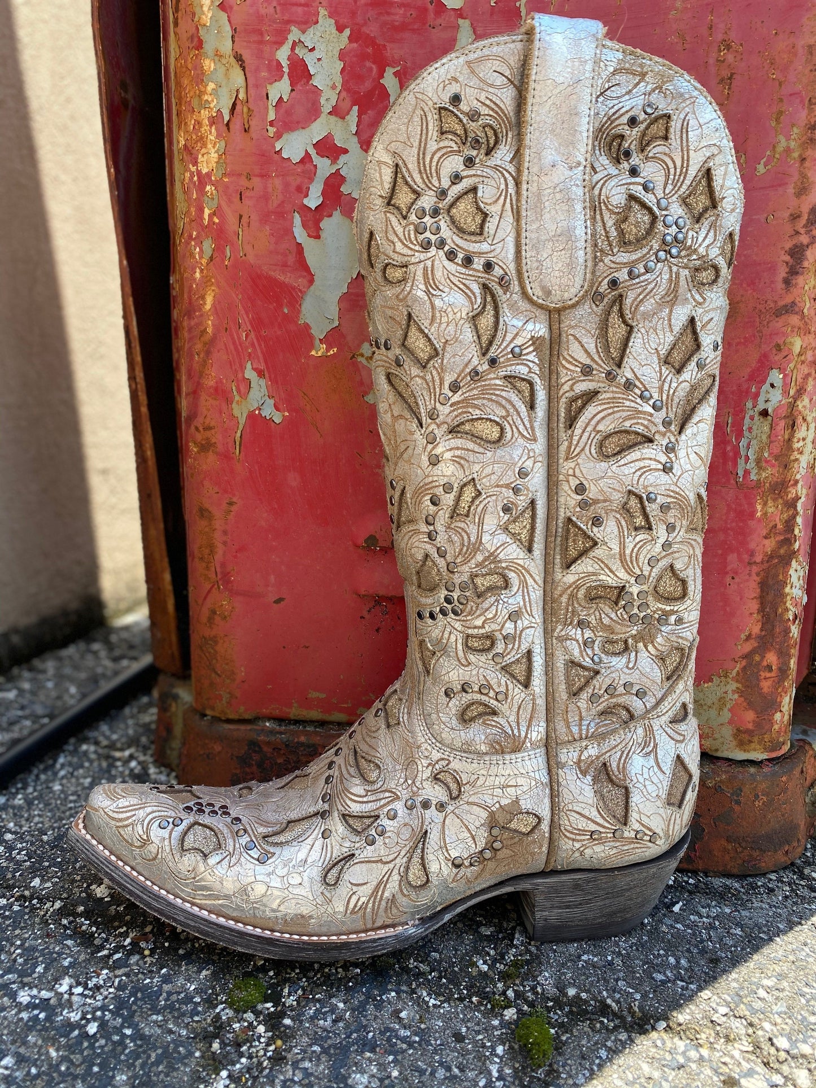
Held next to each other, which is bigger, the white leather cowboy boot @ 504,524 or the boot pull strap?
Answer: The white leather cowboy boot.
